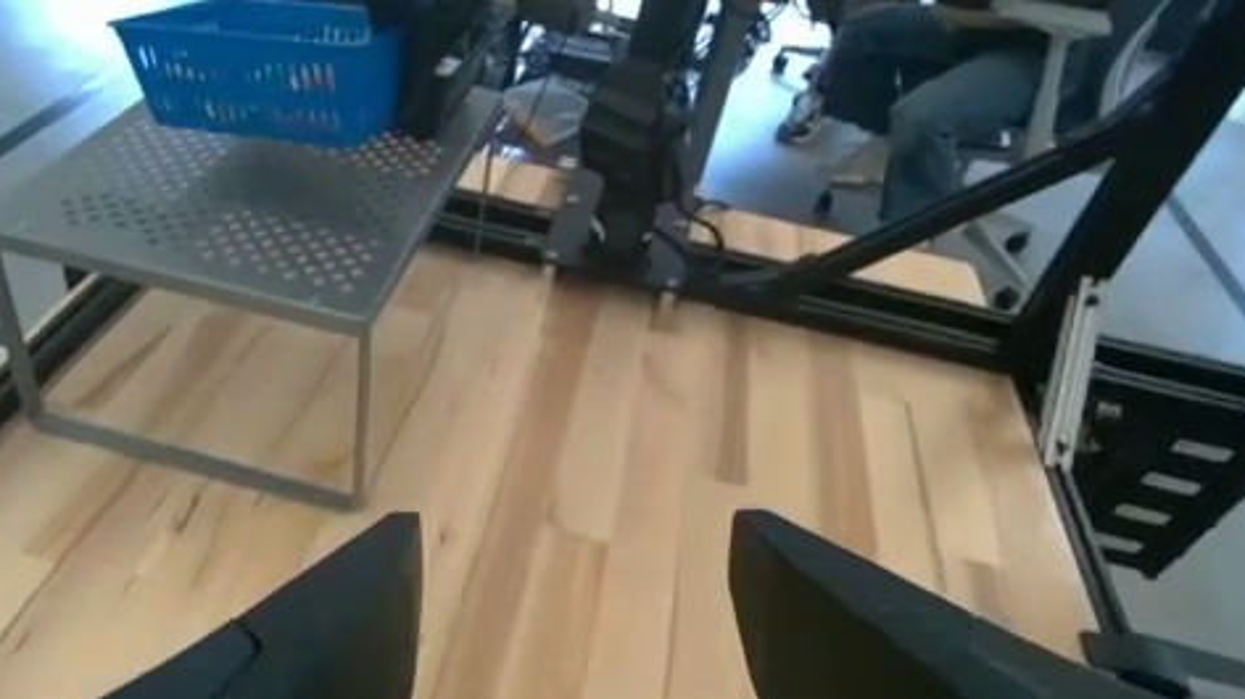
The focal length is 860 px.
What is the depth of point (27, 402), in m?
0.554
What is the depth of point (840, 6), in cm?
219.2
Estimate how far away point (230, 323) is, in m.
0.663
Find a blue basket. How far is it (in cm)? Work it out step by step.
Pixel: (254, 69)
Edges: (130, 62), (396, 79)
Span in the image = √((396 - 130)² + (79 - 62)²) = 267 px
True span ≈ 14.5 cm
Distance from the camera = focal length × true span / span in the image = 860 × 14.5 / 267 = 46.7 cm
